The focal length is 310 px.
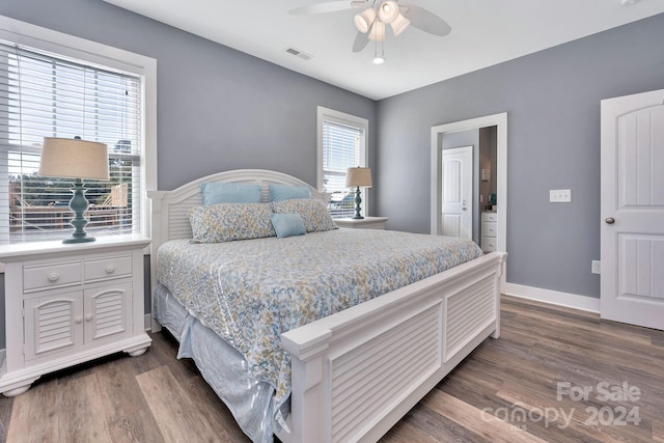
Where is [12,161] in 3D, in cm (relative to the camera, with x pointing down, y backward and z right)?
(-40, -211, -215)

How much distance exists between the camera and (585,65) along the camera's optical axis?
2971 mm

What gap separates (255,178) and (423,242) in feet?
6.10

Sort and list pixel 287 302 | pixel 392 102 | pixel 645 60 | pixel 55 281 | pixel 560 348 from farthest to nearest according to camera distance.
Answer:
pixel 392 102 → pixel 645 60 → pixel 560 348 → pixel 55 281 → pixel 287 302

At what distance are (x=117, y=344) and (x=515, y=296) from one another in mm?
3730

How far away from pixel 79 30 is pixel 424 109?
11.9 feet

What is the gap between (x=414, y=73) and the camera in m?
3.74

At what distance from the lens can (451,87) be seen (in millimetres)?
3922

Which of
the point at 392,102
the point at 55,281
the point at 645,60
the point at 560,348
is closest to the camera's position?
the point at 55,281

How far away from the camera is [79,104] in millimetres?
2334

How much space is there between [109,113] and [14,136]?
0.60 m

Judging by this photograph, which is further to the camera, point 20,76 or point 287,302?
point 20,76

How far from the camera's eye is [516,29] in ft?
9.17

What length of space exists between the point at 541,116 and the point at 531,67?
53cm

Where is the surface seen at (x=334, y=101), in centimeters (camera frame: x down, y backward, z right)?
(-159, -415, 3)

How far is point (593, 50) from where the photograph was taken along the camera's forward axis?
292 cm

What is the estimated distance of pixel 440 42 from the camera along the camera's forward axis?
9.82 feet

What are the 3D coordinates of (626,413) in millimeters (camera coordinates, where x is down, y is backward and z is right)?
(969, -1585, 1485)

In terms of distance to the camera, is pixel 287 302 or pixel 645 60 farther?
pixel 645 60

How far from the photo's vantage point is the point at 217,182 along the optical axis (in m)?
2.95

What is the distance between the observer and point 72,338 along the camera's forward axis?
1.94m

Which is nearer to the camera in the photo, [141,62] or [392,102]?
[141,62]

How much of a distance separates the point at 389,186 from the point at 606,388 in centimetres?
336
